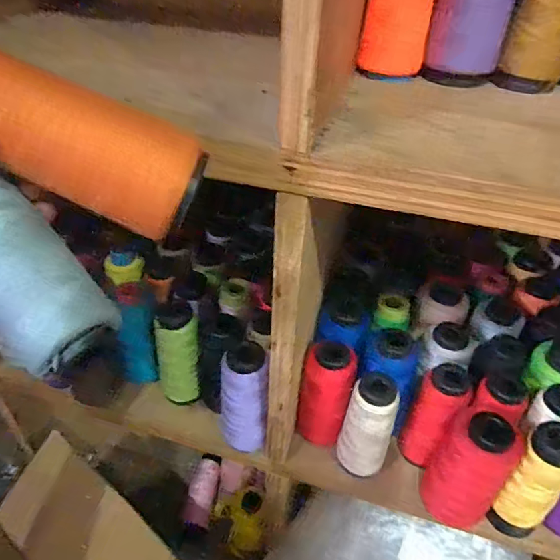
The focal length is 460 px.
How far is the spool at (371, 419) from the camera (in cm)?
39.9
